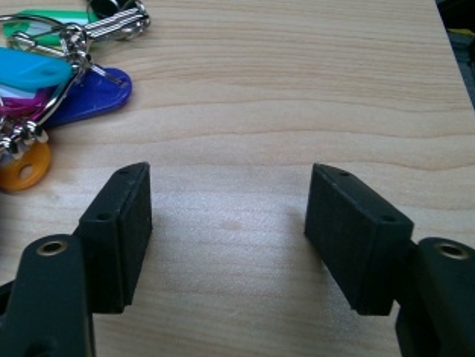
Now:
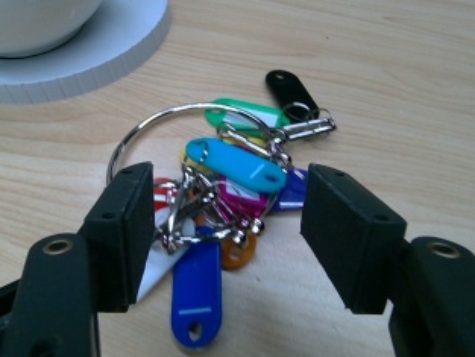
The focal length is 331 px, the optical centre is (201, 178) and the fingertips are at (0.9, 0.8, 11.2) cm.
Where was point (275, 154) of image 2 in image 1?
[70, 52]
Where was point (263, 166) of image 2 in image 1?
[44, 63]
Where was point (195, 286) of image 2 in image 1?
out of view
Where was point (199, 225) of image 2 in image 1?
out of view
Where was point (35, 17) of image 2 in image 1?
out of view
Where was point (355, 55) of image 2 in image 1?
out of view
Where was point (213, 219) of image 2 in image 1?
out of view
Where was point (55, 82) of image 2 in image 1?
out of view
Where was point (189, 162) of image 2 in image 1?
out of view
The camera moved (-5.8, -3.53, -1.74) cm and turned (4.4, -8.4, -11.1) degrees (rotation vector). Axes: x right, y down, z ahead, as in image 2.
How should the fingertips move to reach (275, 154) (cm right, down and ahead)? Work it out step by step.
Match in image 1: (70, 52)
Lens distortion: small
Corrected for the turn = (70, 52) rotated by (-4.4, 8.4, 11.1) degrees = (148, 68)
Shift in x = 148 - 275 = -127 px
Pixels from centre = 148 - 201 = -53 px
Depth = (focal length * move right - pixels from centre * move ahead) / shift = (331 * (-5.8) - (-53) * (-1.74)) / (-127) = (-1919.8 - 92.22) / (-127) = -2012.02 / (-127) = 15.8 cm
Right of the camera = (x - centre x) * depth / focal length = (275 - 201) * 15.8 / 331 = 3.5 cm
Down from the camera = (y - centre y) * depth / focal length = (154 - 178) * 15.8 / 331 = -1.1 cm
From the fingertips = (right, down, depth) - fingertips = (3.5, -1.1, 15.8) - (0.9, 0.8, 11.2) = (2.6, -1.9, 4.6) cm
Is that point where the fingertips would close? no
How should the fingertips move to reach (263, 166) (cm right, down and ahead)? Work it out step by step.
Match in image 1: (44, 63)
Lens distortion: small
Corrected for the turn = (44, 63) rotated by (-4.4, 8.4, 11.1) degrees = (123, 74)
Shift in x = 123 - 263 = -140 px
Pixels from centre = 123 - 201 = -78 px
Depth = (focal length * move right - pixels from centre * move ahead) / shift = (331 * (-5.8) - (-78) * (-1.74)) / (-140) = (-1919.8 - 135.72) / (-140) = -2055.52 / (-140) = 14.7 cm
Right of the camera = (x - centre x) * depth / focal length = (263 - 201) * 14.7 / 331 = 2.8 cm
Down from the camera = (y - centre y) * depth / focal length = (166 - 178) * 14.7 / 331 = -0.5 cm
From the fingertips = (right, down, depth) - fingertips = (2.8, -0.5, 14.7) - (0.9, 0.8, 11.2) = (1.9, -1.3, 3.5) cm
Is that point where the fingertips would close? no
